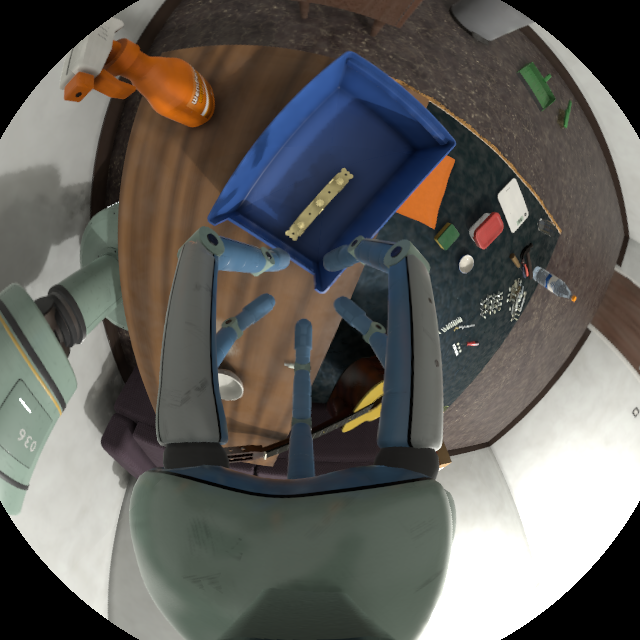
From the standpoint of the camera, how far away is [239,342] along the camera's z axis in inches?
15.00

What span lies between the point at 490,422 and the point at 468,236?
7.638ft

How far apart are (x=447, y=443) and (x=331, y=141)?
272.7 centimetres

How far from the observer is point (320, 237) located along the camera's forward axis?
0.289 m

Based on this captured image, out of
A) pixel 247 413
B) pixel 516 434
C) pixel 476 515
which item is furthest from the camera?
pixel 516 434

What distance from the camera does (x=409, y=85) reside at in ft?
1.356

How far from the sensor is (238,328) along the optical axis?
0.151 meters

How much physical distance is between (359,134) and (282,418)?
1.956 feet

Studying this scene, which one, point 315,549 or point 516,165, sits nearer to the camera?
point 315,549

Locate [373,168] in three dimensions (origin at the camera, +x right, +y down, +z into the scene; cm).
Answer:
(7.0, -19.9, 23.8)

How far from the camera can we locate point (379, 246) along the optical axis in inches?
3.66

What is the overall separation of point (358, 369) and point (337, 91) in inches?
28.30

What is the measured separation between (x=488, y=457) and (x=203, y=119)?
382.1cm

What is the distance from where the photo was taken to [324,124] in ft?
0.665

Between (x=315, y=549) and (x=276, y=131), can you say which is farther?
(x=276, y=131)

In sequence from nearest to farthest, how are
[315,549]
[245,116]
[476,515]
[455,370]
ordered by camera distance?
1. [315,549]
2. [245,116]
3. [455,370]
4. [476,515]

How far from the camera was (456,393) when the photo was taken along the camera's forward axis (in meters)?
1.333

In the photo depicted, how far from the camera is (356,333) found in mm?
966

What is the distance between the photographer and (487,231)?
0.660 m

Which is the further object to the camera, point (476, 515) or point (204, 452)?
point (476, 515)

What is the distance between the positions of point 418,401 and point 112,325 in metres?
1.374

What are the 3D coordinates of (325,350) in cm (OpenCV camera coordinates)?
(1.0, 5.6, 40.3)

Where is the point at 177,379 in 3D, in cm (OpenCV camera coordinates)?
(-3.0, 1.2, 3.9)
